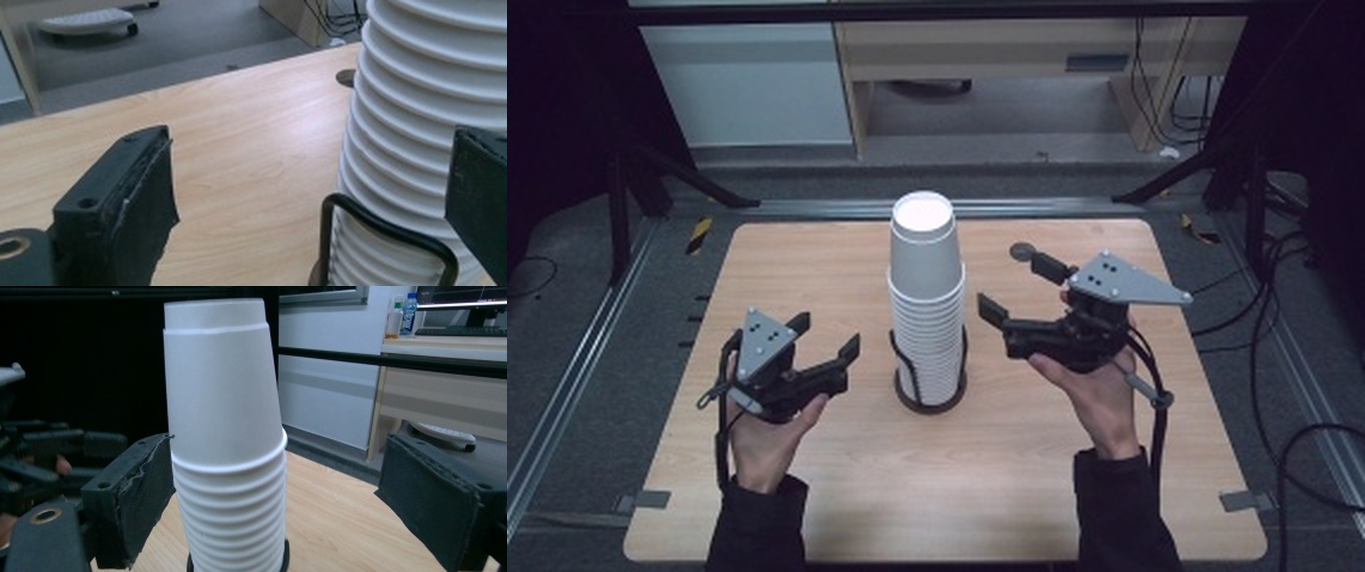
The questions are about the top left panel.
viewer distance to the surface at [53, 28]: 1837 millimetres
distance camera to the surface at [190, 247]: 344 millimetres
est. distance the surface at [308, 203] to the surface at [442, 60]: 249 millimetres
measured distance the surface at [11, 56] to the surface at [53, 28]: 540 millimetres
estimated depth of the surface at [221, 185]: 397 millimetres
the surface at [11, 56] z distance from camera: 1352 millimetres
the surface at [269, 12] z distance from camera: 2102 millimetres
